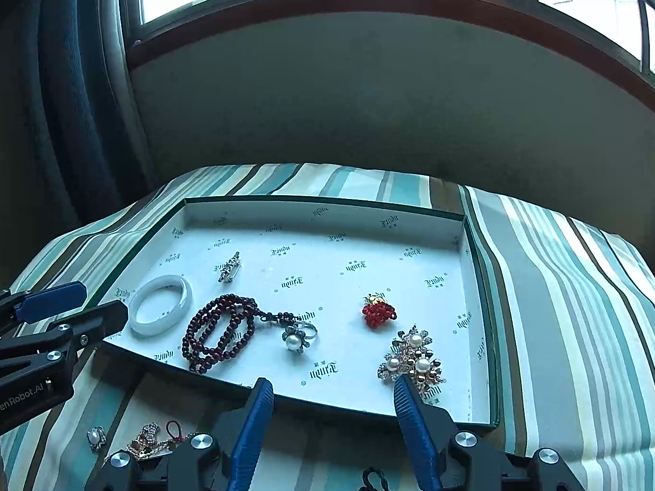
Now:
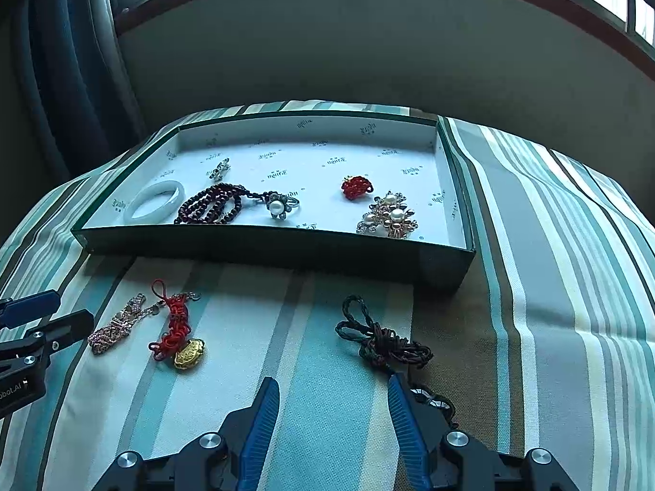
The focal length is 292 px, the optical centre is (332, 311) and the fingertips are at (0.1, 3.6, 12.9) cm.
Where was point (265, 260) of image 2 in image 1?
[283, 413]
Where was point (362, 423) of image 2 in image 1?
out of view
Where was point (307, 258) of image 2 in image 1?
[327, 421]
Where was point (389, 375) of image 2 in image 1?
out of view
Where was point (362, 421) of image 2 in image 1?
out of view
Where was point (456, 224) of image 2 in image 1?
[481, 369]
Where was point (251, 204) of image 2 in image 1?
[265, 327]
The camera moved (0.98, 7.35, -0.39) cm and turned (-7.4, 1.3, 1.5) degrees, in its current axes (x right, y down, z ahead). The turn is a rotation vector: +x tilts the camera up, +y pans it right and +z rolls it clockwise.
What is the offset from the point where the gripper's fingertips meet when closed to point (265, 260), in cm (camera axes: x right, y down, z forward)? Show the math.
Match in image 1: (283, 413)
Lens distortion: small
Corrected for the turn = (283, 413) rotated by (7.4, -1.3, -1.5) degrees = (280, 374)
Parallax in y = 374 - 260 = 114 px
Pixels from centre = 374 - 311 = 63 px
Depth = (focal length * move down - pixels from centre * move ahead) / parallax = (292 * 7.35 - 63 * (-0.39)) / 114 = (2146.2 - (-24.57)) / 114 = 2170.77 / 114 = 19.0 cm
Right of the camera: about -4.5 cm
Down from the camera: about -3.5 cm
From the fingertips = (right, down, depth) - fingertips = (-4.5, -3.5, 19.0) - (0.1, 3.6, 12.9) = (-4.6, -7.1, 6.1) cm
Is that point where the fingertips would close? no
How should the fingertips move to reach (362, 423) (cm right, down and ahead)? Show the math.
Match in image 1: out of view, so can't triangulate
Depth by eye: about 13.1 cm
Right of the camera: about 1.4 cm
Down from the camera: about 5.3 cm
From the fingertips = (right, down, depth) - fingertips = (1.4, 5.3, 13.1) - (0.1, 3.6, 12.9) = (1.3, 1.7, 0.2) cm
Is that point where the fingertips would close? maybe
